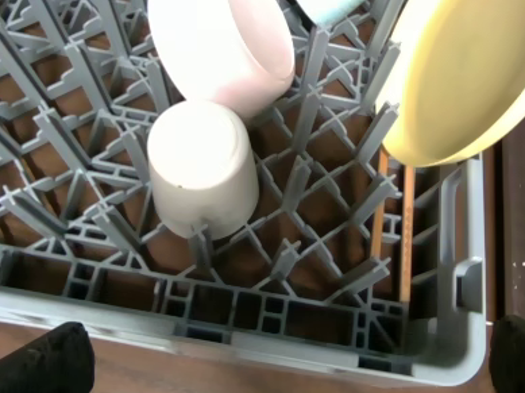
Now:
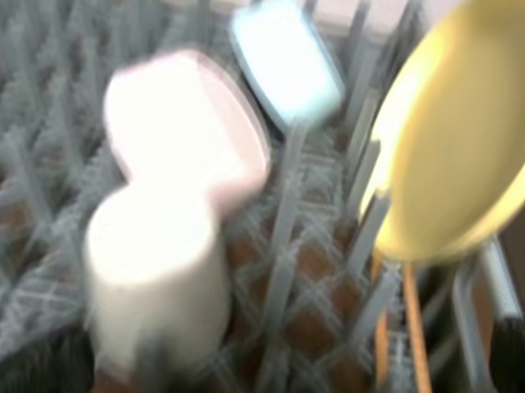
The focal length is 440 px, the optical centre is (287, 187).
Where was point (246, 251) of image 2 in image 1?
[272, 138]
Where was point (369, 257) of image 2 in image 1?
[377, 150]
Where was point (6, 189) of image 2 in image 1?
[64, 80]
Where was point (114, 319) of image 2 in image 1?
[171, 205]
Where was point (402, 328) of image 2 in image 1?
[398, 211]
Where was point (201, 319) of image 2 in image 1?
[235, 207]
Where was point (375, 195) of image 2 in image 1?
[386, 105]
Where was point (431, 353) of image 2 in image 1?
[417, 232]
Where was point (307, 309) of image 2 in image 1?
[320, 193]
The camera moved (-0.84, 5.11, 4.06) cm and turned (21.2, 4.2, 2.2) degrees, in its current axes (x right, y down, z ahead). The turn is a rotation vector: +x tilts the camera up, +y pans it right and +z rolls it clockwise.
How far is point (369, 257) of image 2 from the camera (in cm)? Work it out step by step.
Same point in image 1: (377, 150)
Lens distortion: small
Corrected for the turn = (377, 150) rotated by (-21.2, -4.2, -2.2) degrees = (348, 313)
Shift in y = 313 - 257 = 56 px
Pixels from centre = 313 - 187 = 126 px
Depth = (focal length * move down - pixels from centre * move ahead) / shift = (440 * 5.11 - 126 * 4.06) / 56 = (2248.4 - 511.56) / 56 = 1736.84 / 56 = 31.0 cm
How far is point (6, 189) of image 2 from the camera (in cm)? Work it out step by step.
Same point in image 1: (64, 80)
Lens distortion: small
Corrected for the turn = (64, 80) rotated by (-21.2, -4.2, -2.2) degrees = (25, 254)
Shift in y = 254 - 189 = 65 px
Pixels from centre = 254 - 187 = 67 px
Depth = (focal length * move down - pixels from centre * move ahead) / shift = (440 * 5.11 - 67 * 4.06) / 65 = (2248.4 - 272.02) / 65 = 1976.38 / 65 = 30.4 cm
